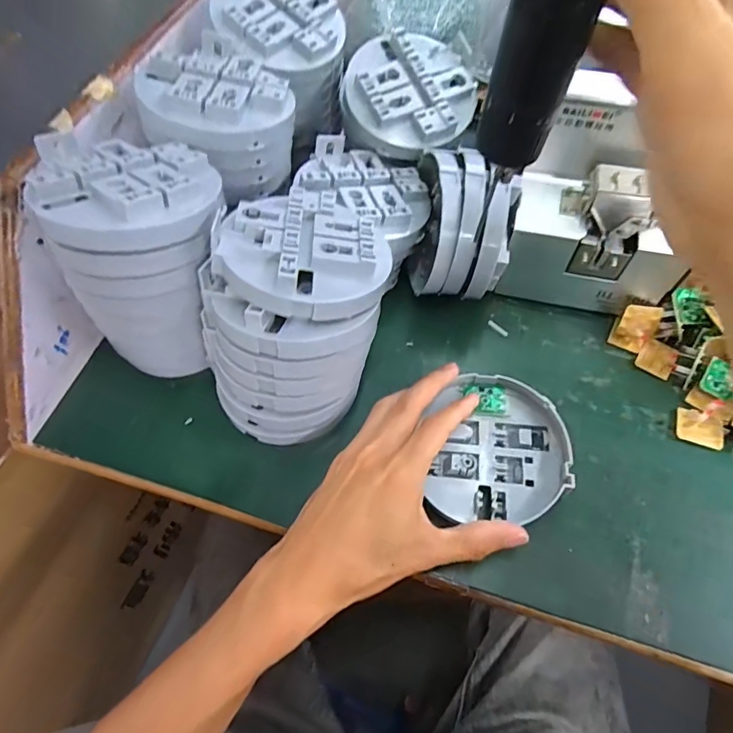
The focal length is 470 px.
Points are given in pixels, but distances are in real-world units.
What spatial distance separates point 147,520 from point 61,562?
6.17 inches

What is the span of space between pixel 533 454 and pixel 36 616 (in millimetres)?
626

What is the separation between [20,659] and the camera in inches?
22.50

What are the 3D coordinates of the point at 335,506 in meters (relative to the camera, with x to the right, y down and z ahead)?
(-0.018, 0.082, 0.278)

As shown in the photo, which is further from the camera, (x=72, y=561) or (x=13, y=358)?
(x=72, y=561)

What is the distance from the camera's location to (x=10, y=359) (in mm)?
318

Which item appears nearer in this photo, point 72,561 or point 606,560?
point 606,560

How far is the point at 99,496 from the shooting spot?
2.011 feet

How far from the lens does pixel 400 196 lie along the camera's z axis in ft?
1.160

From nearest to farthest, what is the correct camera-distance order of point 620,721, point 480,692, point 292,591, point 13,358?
point 292,591 → point 13,358 → point 620,721 → point 480,692

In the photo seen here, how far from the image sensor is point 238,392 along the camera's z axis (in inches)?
12.24

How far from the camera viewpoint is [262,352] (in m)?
0.266

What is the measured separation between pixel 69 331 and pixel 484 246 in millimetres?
307

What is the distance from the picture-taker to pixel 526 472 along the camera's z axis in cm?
31.1

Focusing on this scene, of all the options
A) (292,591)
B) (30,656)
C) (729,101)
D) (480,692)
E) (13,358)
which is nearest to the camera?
(729,101)

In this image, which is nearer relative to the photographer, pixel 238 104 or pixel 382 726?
pixel 238 104

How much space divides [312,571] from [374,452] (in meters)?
0.075

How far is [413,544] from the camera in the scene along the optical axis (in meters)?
0.272

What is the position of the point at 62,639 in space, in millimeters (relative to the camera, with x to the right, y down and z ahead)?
(-409, 367, 638)

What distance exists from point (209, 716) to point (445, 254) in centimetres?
30.8

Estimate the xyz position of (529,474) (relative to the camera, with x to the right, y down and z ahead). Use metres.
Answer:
(0.107, 0.071, 0.310)

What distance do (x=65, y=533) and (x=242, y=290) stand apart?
1.636 ft

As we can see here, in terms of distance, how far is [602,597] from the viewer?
0.287 m
